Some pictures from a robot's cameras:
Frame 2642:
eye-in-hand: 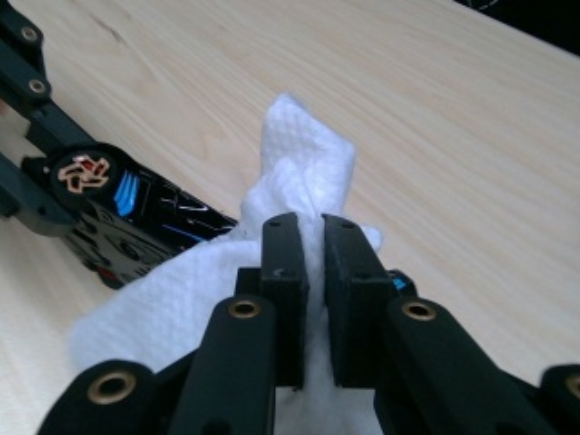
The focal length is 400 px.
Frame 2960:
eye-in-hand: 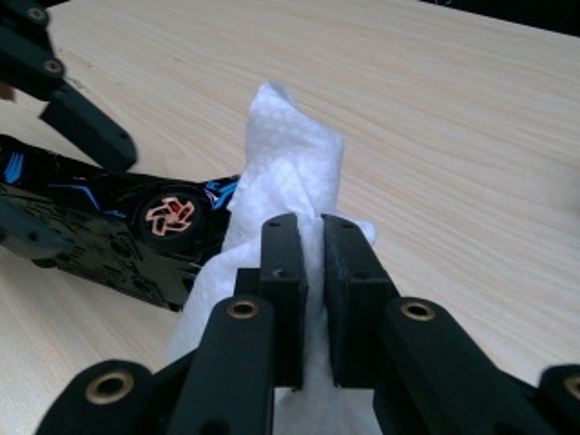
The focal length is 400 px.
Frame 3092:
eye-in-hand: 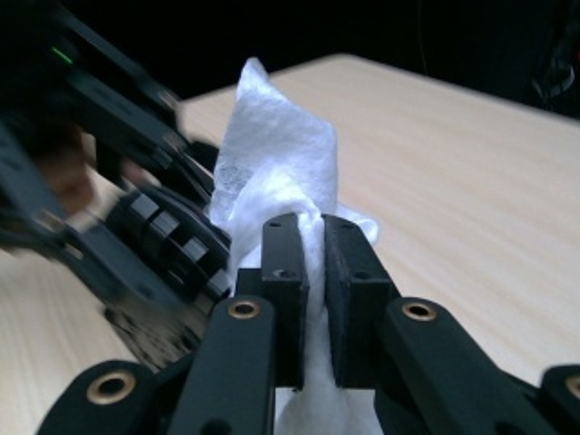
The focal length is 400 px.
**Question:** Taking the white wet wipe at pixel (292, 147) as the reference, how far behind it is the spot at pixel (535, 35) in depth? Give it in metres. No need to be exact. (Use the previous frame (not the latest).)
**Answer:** Subtracting the depth of the white wet wipe at pixel (292, 147) from that of the spot at pixel (535, 35) gives 0.25 meters.

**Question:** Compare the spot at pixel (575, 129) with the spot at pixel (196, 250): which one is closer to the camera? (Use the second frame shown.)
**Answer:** Depth-wise, of the spot at pixel (575, 129) and the spot at pixel (196, 250), the nearer is the spot at pixel (196, 250).

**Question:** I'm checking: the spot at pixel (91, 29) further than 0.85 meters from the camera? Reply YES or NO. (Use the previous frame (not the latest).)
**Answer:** NO

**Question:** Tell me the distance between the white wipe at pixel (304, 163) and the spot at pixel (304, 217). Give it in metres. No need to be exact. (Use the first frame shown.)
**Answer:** A straight line from the white wipe at pixel (304, 163) to the spot at pixel (304, 217) would be 0.02 meters long.

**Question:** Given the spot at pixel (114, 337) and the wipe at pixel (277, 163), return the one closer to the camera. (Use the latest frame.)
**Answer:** When the spot at pixel (114, 337) and the wipe at pixel (277, 163) are compared by distance to the camera, the closer is the wipe at pixel (277, 163).

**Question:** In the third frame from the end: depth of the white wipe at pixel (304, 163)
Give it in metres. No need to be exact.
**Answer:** The white wipe at pixel (304, 163) has a depth from the camera of 0.12 meters.

